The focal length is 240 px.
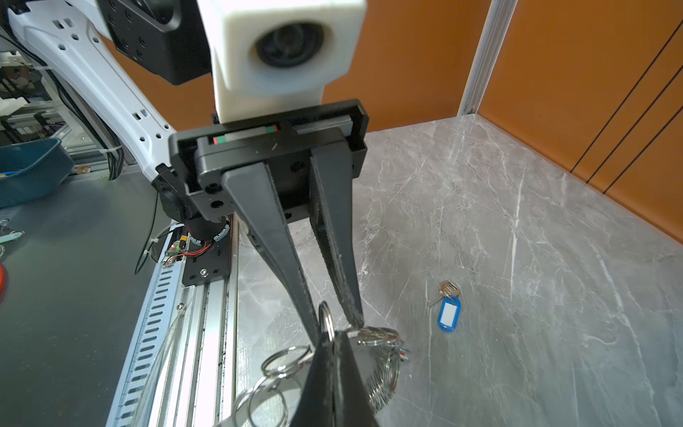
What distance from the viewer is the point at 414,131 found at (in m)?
0.679

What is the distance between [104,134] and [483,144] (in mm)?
924

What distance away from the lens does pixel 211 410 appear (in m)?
0.267

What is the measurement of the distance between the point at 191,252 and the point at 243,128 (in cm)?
35.8

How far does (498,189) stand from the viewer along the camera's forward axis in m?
0.499

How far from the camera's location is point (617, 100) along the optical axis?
0.461 m

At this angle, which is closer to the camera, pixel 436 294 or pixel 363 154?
pixel 363 154

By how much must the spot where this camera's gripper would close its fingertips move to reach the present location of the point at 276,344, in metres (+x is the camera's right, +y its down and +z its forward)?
(-0.072, 0.118, 0.216)

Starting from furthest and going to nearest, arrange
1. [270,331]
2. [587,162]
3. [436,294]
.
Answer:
[587,162]
[436,294]
[270,331]

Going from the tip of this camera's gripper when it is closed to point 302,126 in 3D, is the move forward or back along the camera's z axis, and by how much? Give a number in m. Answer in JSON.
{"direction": "forward", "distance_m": 0.036}

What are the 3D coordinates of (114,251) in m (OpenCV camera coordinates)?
(-0.388, 0.075, 0.425)

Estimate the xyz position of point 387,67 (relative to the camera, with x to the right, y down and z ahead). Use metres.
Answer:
(0.150, -0.355, 0.656)

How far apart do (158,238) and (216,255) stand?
132 millimetres

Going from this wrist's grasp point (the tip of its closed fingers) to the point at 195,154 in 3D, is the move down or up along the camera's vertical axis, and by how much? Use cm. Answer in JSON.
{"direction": "up", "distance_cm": 7.3}

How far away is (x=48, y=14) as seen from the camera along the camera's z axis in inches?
10.00

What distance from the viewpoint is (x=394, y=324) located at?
32.4cm

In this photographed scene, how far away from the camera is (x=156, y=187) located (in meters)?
0.333

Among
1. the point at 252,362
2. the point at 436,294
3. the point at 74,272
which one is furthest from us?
the point at 74,272

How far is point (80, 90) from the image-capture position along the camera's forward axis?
285 mm

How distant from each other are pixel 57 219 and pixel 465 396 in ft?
2.490

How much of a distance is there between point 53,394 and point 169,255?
7.42 inches

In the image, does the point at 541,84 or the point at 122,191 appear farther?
the point at 541,84

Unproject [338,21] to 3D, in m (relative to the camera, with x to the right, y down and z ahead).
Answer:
(0.001, -0.047, 0.065)

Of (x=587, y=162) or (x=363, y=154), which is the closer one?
(x=363, y=154)

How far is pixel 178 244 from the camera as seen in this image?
1.403ft

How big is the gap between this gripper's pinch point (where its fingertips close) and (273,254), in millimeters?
41

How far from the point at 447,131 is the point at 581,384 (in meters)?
0.557
